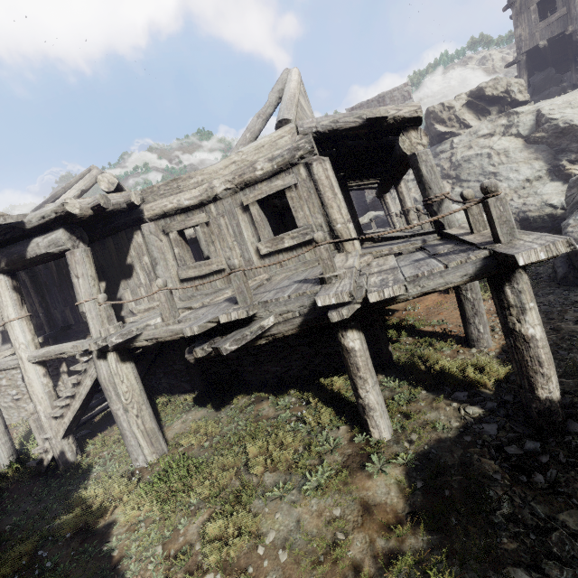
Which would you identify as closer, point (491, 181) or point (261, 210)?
point (491, 181)

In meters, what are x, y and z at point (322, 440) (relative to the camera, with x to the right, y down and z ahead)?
(0.58, 2.59, 4.94)

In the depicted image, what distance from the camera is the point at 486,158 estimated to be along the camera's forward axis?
1338 centimetres

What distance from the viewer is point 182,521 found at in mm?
4316

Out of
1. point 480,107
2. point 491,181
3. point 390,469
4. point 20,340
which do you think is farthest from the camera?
point 480,107

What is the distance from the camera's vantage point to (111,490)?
5164 millimetres

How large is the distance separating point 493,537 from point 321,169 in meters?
6.08

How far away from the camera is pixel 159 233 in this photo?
25.2 ft

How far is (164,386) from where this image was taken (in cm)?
827

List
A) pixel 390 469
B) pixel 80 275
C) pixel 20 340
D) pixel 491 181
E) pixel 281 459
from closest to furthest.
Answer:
1. pixel 491 181
2. pixel 390 469
3. pixel 281 459
4. pixel 80 275
5. pixel 20 340

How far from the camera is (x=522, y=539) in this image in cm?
283

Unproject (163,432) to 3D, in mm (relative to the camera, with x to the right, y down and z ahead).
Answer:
(-2992, 3425, 6914)

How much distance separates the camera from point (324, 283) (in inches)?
172

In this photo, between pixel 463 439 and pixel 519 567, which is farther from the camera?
pixel 463 439

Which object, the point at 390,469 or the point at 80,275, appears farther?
the point at 80,275

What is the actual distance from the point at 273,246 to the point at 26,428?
10.7 metres

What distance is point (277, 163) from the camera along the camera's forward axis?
20.7ft

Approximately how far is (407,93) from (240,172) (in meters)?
28.3

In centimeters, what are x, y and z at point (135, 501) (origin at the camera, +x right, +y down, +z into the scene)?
(-258, 356, 484)

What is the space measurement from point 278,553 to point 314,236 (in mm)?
4096

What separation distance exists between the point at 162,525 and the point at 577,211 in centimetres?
1094

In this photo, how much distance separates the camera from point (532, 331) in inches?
141

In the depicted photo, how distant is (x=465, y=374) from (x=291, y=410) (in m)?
3.44
